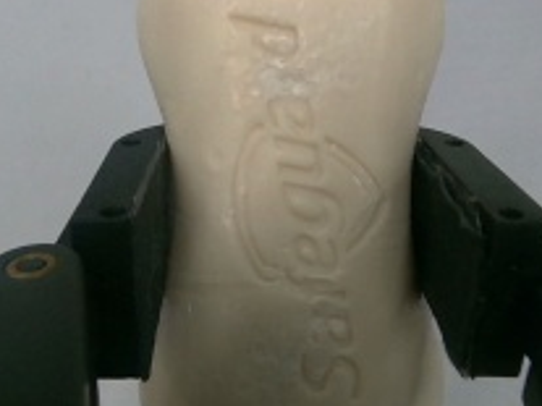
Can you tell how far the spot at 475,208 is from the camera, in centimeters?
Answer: 8.0 cm
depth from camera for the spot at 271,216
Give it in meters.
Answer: 0.086 m
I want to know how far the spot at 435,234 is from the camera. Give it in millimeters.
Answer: 90 mm
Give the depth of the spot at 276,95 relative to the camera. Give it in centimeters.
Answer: 8.3 cm
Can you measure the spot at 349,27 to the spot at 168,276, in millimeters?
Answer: 49 mm
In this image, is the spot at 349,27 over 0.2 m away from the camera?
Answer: No
